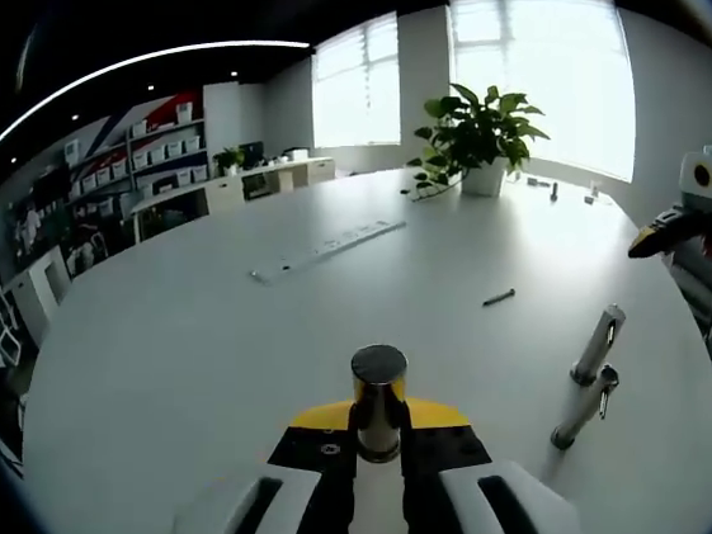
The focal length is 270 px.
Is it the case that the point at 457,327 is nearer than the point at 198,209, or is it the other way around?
the point at 457,327

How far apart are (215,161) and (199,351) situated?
11.470 feet

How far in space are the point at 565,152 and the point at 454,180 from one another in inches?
67.94

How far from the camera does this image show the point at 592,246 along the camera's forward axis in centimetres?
38.0

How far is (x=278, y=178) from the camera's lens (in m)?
3.48

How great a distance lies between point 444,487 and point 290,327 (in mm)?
211

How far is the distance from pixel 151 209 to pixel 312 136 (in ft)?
9.39

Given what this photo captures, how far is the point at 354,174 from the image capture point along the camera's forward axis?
3578mm

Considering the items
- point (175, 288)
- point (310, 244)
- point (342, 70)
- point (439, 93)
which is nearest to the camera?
point (175, 288)

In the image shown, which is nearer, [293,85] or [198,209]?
[198,209]

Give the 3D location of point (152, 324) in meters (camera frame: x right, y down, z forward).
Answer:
(-0.251, 0.064, 0.254)

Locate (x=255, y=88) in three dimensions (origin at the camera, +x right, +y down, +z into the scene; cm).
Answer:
(-209.1, -367.1, 432.1)

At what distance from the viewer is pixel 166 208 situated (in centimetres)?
355.8

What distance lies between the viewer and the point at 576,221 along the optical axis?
1.744ft

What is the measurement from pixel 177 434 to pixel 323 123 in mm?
4320

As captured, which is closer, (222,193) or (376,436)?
(376,436)

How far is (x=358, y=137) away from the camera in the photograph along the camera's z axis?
3.35m

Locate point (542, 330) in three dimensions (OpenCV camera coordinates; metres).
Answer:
(0.176, 0.058, 0.204)

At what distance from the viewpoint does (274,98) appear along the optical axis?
4299mm

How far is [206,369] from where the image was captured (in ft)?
0.64

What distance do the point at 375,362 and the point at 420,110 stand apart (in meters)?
2.97

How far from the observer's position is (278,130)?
4.50 meters

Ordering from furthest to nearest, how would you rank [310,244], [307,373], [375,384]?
[310,244], [307,373], [375,384]
